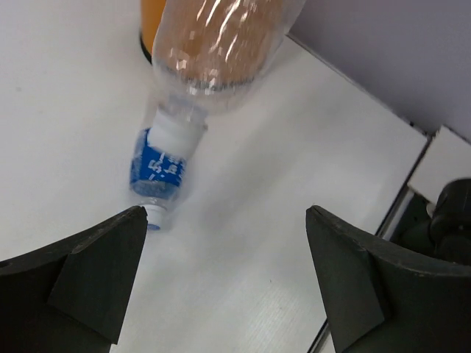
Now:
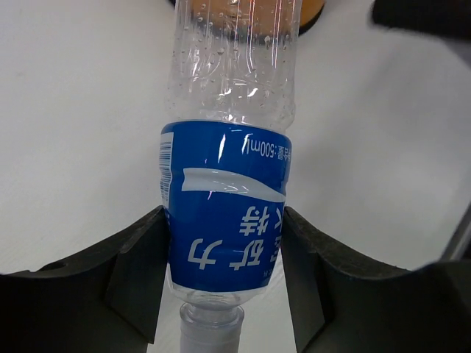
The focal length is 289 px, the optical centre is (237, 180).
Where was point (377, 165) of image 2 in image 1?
[312, 174]
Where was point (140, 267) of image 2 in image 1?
on the gripper
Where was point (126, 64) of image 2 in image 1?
[117, 105]
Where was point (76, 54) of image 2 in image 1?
[81, 98]
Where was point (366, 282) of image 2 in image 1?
on the gripper
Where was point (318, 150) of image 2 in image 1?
[264, 163]
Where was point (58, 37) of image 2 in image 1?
[69, 88]
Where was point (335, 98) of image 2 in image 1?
[277, 127]
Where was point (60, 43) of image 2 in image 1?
[71, 92]
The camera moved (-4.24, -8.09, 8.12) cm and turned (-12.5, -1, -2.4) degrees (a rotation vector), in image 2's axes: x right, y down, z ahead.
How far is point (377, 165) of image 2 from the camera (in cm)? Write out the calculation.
Match in image 1: (312, 174)
Lens distortion: small
With the camera's turn undone = (312, 174) rotated by (12.5, 1, 2.4) degrees = (321, 113)
Shift in x = 321 − 377 = -56 px
Pixels from centre = 321 − 237 = 84 px
Depth = (focal length × move right − pixels from centre × move ahead) ÷ shift = (289 × (-4.24) − 84 × 8.12) ÷ (-56) = (-1225.36 − 682.08) ÷ (-56) = -1907.44 ÷ (-56) = 34.1 cm
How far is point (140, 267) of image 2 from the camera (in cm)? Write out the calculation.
Match in image 1: it moves with the camera, so can't triangulate
Estimated depth ≈ 9.7 cm
